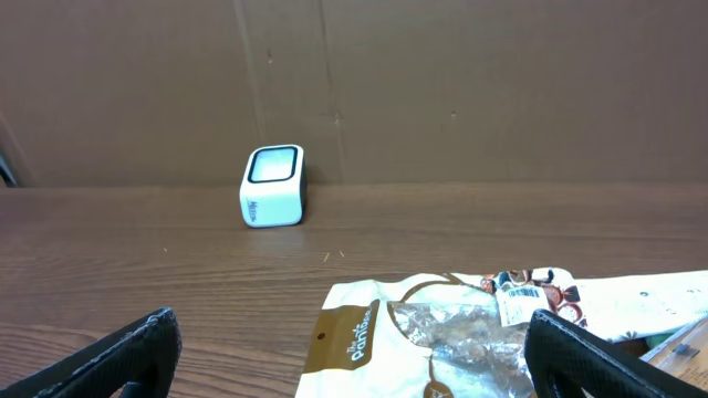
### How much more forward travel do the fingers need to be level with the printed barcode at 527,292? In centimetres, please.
17.3 cm in the pointing direction.

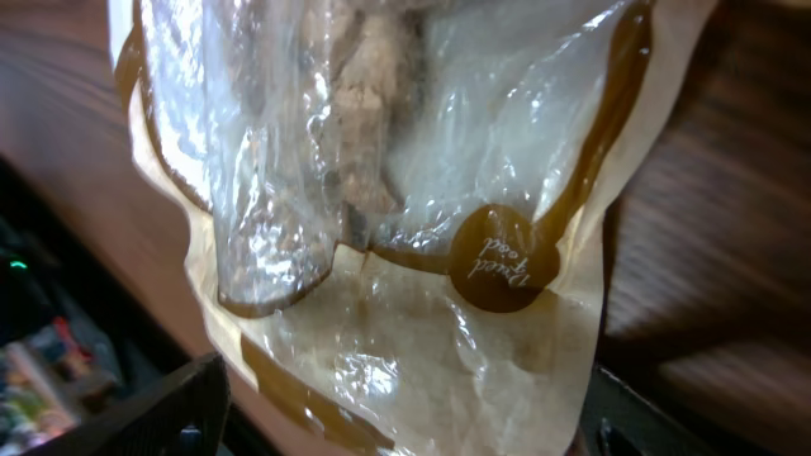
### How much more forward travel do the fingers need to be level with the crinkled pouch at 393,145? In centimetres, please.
2.1 cm in the pointing direction.

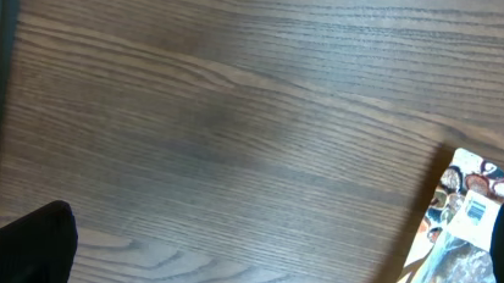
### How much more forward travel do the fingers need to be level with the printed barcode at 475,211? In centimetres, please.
18.3 cm in the pointing direction.

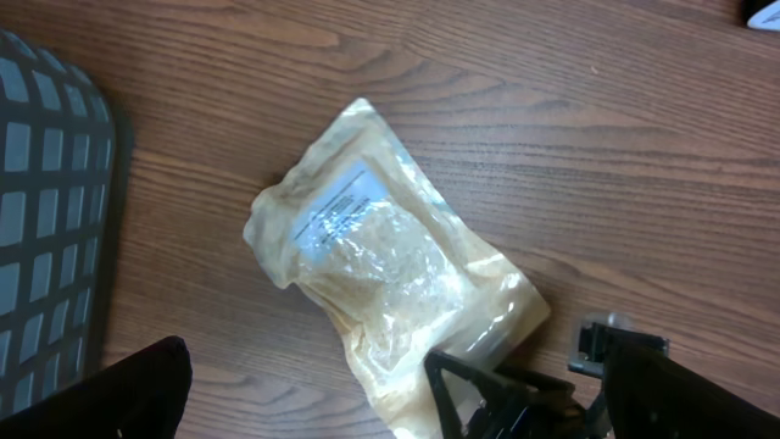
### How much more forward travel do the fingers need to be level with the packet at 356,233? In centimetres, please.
19.6 cm in the pointing direction.

